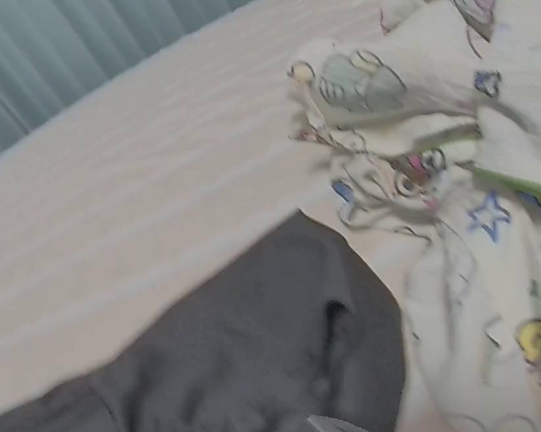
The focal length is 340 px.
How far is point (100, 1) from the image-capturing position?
3.519ft

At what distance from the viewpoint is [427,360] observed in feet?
0.500

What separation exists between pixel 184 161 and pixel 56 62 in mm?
1165

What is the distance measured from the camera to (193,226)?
279mm

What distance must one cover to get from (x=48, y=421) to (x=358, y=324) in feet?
0.624

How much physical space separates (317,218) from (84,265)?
211 millimetres

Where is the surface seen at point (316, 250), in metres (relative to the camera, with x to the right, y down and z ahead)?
(0.026, 0.019, 0.198)

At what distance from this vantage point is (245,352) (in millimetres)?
166

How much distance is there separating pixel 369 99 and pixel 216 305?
0.141 metres

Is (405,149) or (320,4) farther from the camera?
(320,4)

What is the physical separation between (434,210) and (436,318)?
0.184 feet

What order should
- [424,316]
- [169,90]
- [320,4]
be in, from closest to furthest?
1. [424,316]
2. [169,90]
3. [320,4]

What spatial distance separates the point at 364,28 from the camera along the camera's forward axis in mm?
490

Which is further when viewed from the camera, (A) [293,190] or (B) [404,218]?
(A) [293,190]

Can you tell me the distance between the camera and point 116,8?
43.84 inches

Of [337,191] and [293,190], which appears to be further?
[293,190]

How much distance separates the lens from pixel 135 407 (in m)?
0.153

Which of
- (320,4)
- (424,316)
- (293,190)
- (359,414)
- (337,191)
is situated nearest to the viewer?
(359,414)

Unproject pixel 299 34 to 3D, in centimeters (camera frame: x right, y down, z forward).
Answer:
(6.3, -30.2, 56.9)

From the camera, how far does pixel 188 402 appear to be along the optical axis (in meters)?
0.153

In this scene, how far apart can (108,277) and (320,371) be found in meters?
0.194

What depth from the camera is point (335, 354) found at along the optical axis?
0.516 feet

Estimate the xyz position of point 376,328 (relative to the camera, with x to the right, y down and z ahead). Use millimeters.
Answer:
(52, 51, 163)
